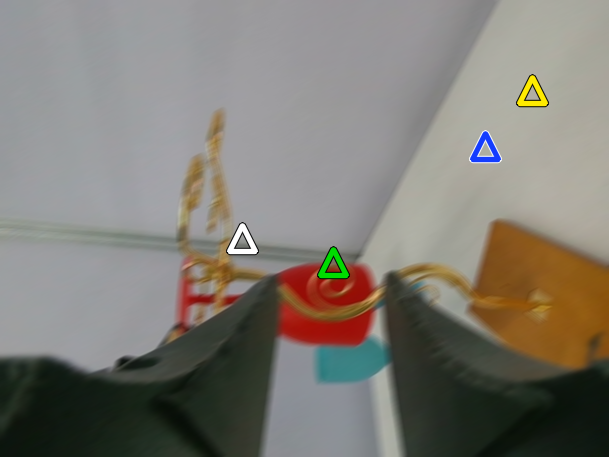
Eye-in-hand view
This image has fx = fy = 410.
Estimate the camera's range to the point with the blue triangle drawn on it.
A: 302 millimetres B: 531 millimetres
B: 531 millimetres
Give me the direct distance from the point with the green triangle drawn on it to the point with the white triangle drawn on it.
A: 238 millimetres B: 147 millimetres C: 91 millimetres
A: 238 millimetres
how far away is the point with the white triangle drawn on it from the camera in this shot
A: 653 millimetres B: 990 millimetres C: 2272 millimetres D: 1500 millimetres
B: 990 millimetres
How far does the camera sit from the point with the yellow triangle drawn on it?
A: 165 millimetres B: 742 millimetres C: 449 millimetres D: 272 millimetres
C: 449 millimetres
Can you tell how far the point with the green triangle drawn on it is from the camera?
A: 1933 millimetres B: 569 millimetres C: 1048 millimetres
C: 1048 millimetres
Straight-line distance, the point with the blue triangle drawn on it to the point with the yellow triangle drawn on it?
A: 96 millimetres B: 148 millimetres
A: 96 millimetres
